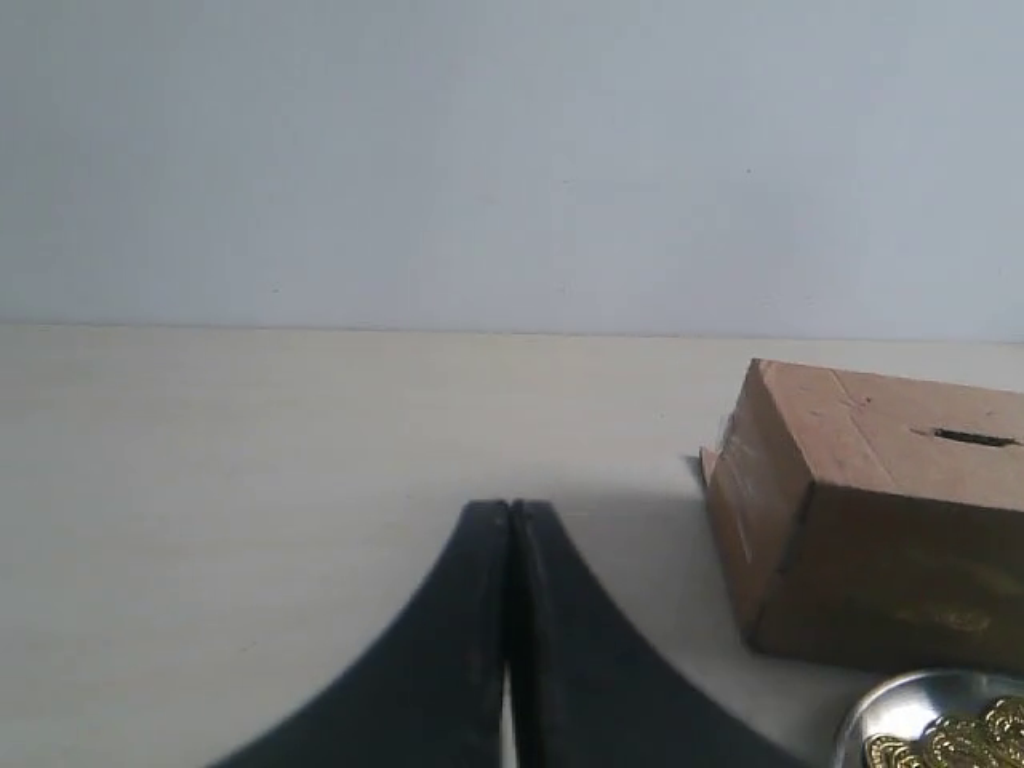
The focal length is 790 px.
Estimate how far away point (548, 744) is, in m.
0.06
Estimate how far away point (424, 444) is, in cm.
53.8
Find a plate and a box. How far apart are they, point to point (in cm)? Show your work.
Plate: at (879, 725), depth ≈ 35.3 cm
Box: at (872, 512), depth ≈ 35.5 cm
Offset in the image plane ≈ 9.4 cm
Depth offset = 35.5 - 35.3 = 0.2 cm
Distance = √(offset in the image plane² + depth offset²) = √(9.4² + 0.2²) = 9.4 cm
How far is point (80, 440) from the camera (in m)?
0.50
